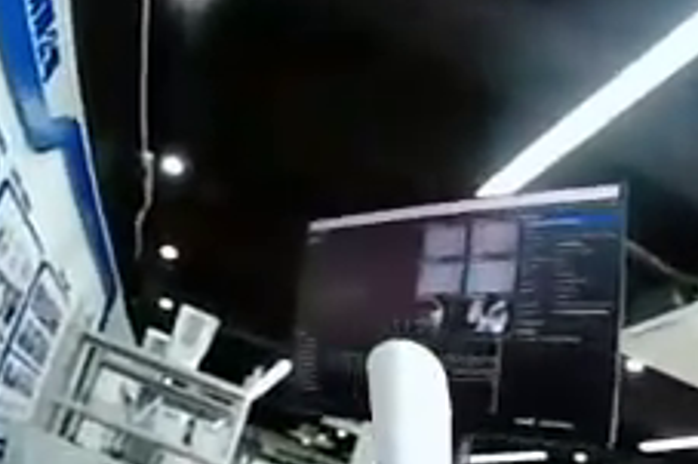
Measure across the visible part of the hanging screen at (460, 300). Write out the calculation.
Actual span: about 33.3 cm
Endpoints: (455, 426), (464, 202)
Apparent span = sqrt((464 - 455)^2 + (426 - 202)^2) = 224 px
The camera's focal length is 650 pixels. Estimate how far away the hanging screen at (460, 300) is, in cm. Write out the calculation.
Distance from the camera = focal length * actual span / apparent span = 650 * 33.3 / 224 = 96.6 cm
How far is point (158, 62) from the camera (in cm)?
289.1
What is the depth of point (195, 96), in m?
3.094
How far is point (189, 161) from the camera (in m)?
3.650
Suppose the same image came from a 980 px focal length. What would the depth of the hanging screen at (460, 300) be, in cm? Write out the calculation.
Distance from the camera = focal length * actual span / apparent span = 980 * 33.3 / 224 = 145.7 cm
